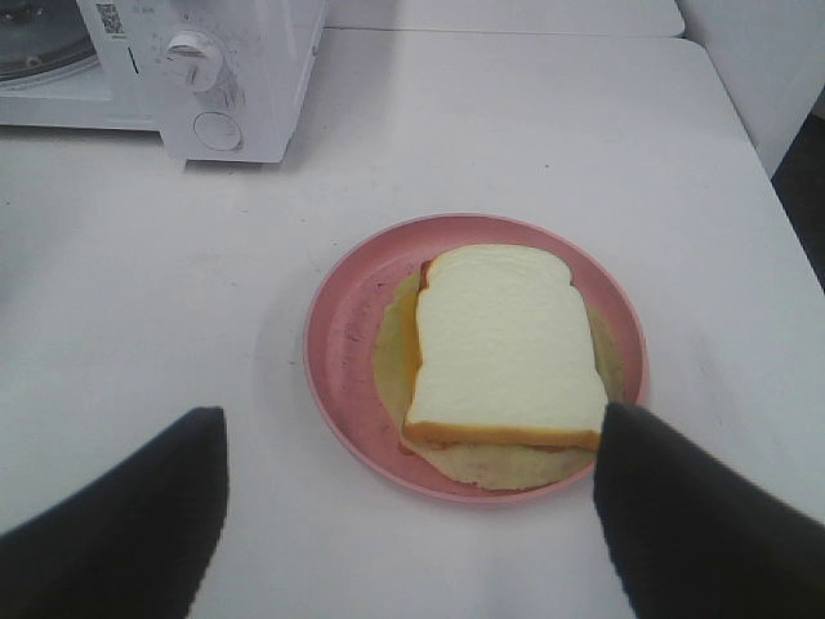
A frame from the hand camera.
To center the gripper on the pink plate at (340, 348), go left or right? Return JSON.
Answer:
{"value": "left"}
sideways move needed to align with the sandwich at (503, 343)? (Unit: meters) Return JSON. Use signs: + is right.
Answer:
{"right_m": 0.056}
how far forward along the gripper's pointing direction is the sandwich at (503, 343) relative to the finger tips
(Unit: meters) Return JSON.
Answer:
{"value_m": 0.226}
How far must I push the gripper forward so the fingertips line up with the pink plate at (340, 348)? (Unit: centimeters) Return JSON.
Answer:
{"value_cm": 27.3}
